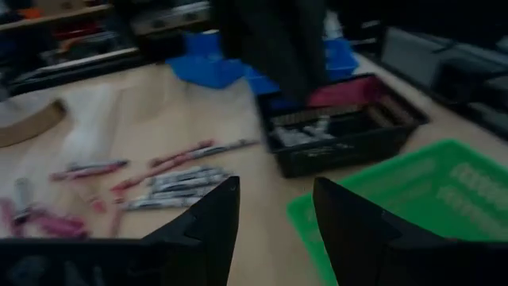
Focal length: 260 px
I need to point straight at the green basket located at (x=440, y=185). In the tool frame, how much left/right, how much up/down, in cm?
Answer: 14.7 cm to the right, 5.1 cm down
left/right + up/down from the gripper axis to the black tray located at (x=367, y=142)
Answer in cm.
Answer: 9.7 cm to the right, 2.6 cm down
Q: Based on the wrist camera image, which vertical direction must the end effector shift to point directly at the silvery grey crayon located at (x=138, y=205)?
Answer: down
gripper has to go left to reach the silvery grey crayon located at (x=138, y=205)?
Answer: yes
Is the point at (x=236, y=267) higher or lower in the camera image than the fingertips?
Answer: lower
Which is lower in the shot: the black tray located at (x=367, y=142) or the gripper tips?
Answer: the gripper tips
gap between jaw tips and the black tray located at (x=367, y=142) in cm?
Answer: 16.8 cm
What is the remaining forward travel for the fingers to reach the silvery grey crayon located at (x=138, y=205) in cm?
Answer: 13.4 cm
